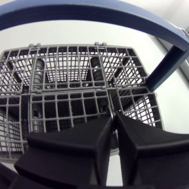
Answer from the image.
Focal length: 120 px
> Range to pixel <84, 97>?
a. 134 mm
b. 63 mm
a
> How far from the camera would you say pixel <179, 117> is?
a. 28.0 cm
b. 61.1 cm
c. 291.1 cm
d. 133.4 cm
a
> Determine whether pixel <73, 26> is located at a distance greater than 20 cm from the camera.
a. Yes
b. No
a
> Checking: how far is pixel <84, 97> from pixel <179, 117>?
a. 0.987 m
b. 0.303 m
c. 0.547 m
b
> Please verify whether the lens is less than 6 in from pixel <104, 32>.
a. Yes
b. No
b
